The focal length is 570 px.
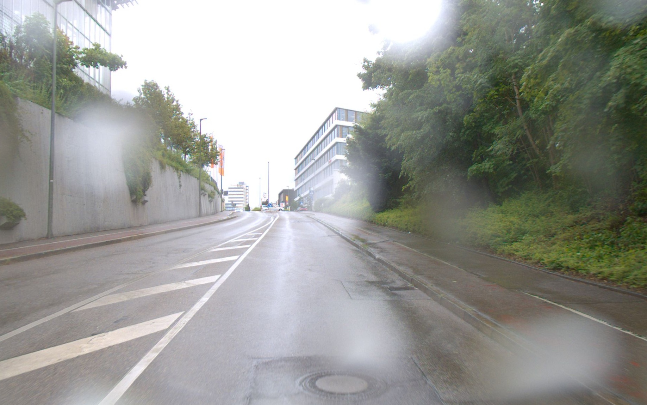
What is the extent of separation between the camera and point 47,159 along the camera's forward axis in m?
20.6

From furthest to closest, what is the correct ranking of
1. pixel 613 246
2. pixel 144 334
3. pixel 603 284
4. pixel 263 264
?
pixel 263 264 > pixel 613 246 > pixel 603 284 > pixel 144 334

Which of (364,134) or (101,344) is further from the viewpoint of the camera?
(364,134)

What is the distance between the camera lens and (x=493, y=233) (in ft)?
51.0

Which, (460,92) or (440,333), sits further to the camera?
(460,92)

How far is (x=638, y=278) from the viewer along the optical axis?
30.0ft

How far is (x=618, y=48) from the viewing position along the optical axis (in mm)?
9139

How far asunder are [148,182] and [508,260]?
2338 cm

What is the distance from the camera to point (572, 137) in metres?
9.41

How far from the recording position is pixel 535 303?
7.86 metres

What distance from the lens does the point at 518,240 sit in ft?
50.8

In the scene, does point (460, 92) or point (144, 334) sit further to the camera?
point (460, 92)

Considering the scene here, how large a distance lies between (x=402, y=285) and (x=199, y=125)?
151 feet

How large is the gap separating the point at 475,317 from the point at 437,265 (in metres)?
5.39

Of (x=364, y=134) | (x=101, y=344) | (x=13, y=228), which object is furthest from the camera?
(x=364, y=134)

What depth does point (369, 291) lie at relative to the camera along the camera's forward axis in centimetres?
1010

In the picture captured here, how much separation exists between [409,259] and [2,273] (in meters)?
9.24

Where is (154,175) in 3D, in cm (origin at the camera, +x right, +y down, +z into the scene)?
(-1020, -156, 3431)

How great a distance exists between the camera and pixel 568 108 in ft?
34.0

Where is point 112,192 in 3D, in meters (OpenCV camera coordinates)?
(-9.92, -0.44, 26.85)

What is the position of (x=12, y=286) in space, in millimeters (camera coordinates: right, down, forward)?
(-5516, 1423, 10127)

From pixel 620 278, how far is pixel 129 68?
22.6m

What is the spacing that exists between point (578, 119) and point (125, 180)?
23959 mm
